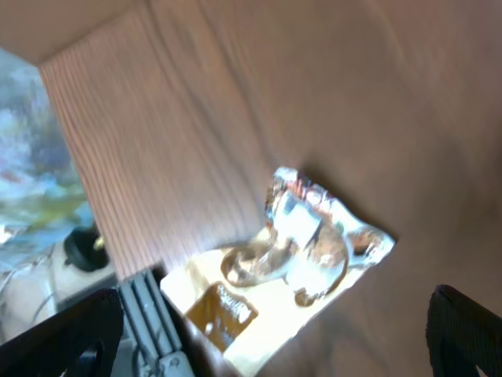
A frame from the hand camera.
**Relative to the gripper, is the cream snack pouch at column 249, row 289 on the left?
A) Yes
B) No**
A)

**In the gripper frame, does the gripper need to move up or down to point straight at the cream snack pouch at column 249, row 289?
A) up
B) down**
B)

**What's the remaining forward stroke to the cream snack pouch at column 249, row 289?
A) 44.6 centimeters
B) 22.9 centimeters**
B)

